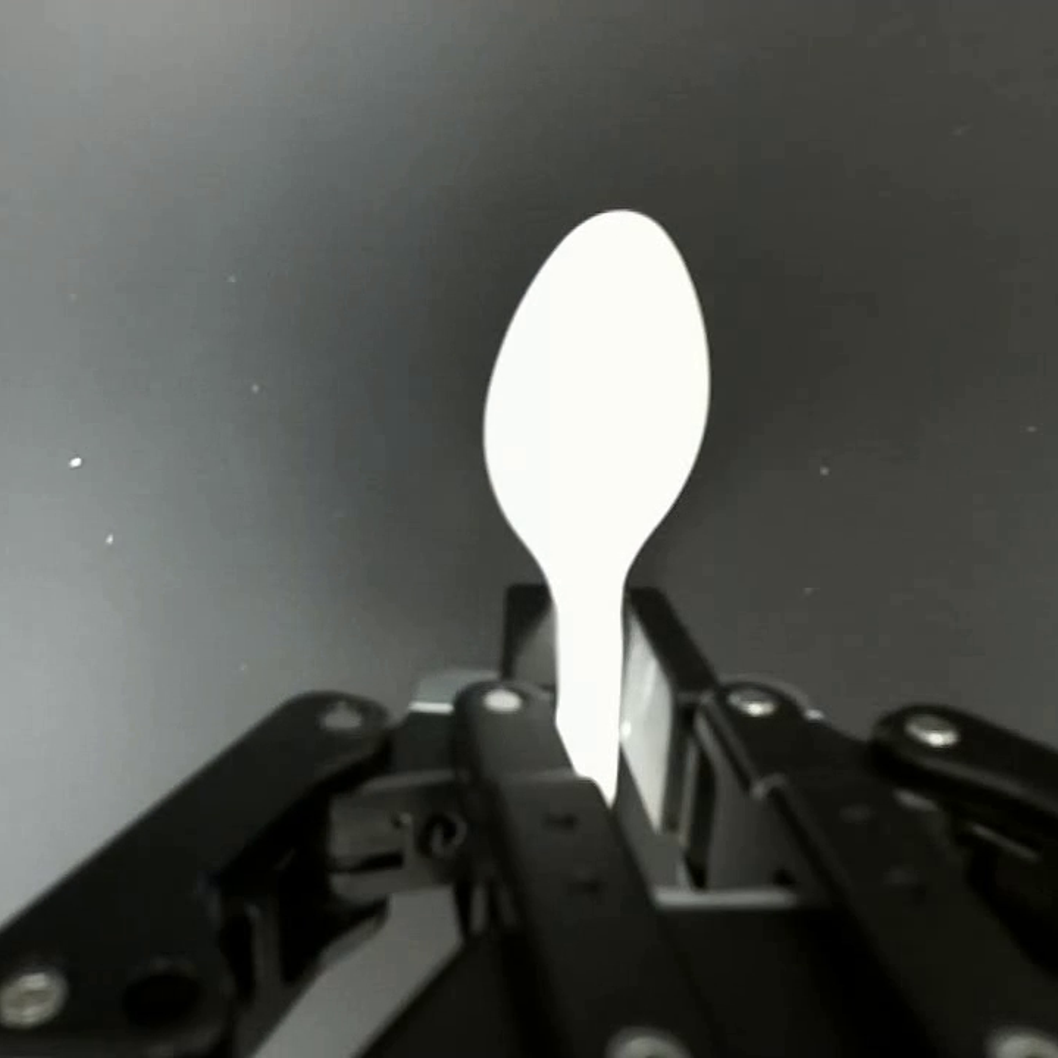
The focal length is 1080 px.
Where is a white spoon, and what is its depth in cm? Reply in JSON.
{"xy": [595, 478], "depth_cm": 16.9}
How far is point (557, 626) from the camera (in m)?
0.154
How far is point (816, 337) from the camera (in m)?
0.191
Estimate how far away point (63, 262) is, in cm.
18.1
